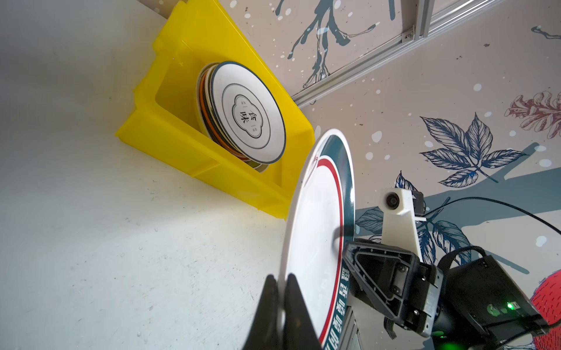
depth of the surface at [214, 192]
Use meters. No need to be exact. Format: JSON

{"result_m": 0.33}

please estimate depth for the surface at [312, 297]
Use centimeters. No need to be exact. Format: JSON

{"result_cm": 15}

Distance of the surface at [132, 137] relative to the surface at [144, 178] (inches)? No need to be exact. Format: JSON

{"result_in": 2}

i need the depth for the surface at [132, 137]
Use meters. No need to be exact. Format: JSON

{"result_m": 0.23}

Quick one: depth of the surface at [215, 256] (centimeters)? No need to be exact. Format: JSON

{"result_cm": 30}

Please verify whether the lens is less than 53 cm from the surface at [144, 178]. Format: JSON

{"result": true}

